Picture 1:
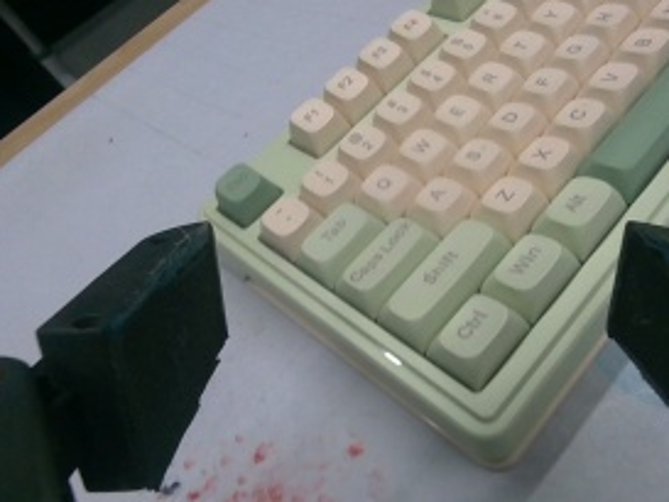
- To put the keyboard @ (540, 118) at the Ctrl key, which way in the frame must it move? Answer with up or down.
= down
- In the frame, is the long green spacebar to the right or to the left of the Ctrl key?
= right
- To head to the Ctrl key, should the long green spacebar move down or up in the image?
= down
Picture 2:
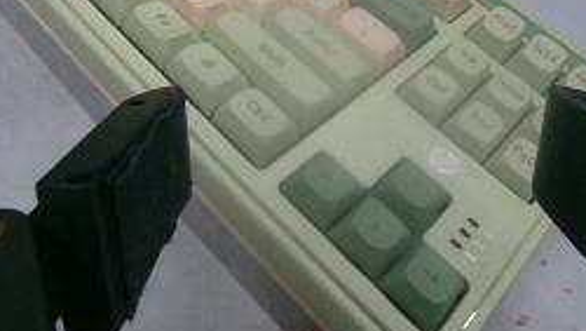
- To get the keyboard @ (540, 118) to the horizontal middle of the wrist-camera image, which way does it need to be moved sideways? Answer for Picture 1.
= left
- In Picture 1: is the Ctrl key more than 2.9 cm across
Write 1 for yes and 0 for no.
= 0
